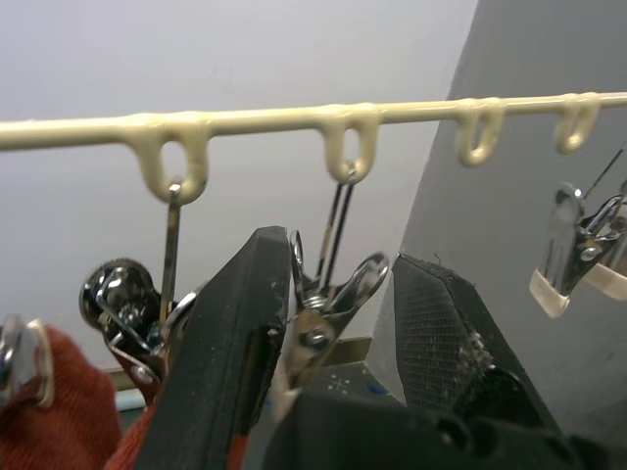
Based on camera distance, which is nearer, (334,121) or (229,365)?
(229,365)

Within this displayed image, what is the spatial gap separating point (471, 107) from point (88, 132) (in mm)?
104

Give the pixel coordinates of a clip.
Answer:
[324, 304]

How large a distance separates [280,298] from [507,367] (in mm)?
40

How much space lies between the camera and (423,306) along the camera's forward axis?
8.5cm

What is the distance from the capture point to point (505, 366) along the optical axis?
0.063 metres

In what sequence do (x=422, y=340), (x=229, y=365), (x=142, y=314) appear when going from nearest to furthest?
(x=229, y=365) < (x=422, y=340) < (x=142, y=314)

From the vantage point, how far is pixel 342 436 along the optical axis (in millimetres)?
43

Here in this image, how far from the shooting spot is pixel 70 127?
99mm

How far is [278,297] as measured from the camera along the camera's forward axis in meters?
0.072

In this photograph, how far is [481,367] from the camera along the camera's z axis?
64mm

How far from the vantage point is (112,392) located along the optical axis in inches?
5.40

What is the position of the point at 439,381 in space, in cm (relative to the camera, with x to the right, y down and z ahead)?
(2.4, 2.7, 7.2)

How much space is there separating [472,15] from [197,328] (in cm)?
97.2

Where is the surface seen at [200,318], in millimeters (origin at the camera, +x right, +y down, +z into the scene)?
(-19, 14, 67)

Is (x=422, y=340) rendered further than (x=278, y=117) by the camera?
No

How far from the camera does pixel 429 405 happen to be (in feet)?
0.238
